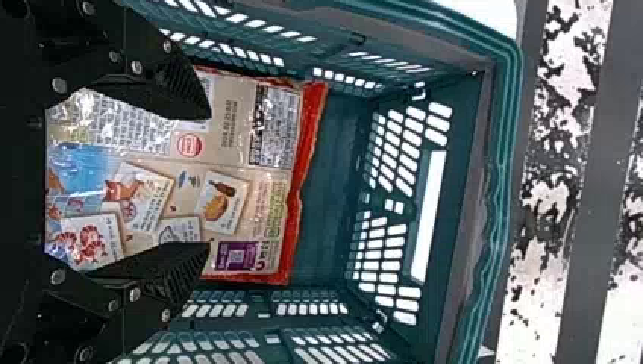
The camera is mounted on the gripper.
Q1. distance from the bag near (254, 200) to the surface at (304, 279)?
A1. 10.6 cm

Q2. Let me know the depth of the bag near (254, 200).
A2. 24.1 cm

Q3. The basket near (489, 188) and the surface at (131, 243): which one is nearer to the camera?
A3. the basket near (489, 188)

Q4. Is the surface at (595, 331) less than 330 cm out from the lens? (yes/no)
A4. yes

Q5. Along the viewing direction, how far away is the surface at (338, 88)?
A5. 29.0 cm

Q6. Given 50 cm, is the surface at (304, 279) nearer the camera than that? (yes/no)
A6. yes

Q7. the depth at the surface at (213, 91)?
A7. 22.5 cm

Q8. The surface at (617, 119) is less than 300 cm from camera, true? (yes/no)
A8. yes

